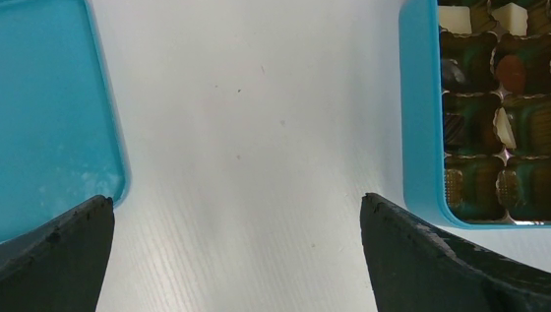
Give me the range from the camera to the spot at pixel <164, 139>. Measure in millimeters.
323mm
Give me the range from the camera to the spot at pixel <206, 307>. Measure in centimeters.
31.4cm
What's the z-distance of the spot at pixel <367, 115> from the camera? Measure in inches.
13.3in
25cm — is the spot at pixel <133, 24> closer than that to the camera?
no
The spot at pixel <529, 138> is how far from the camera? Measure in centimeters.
32.4cm
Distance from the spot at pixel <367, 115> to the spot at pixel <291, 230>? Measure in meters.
0.107m
